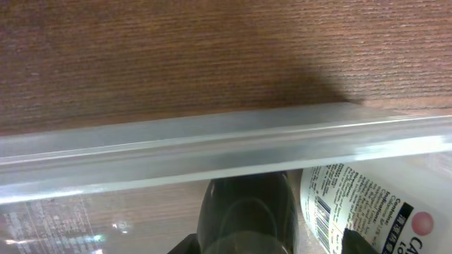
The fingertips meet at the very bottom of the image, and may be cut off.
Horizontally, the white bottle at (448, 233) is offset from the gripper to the right.
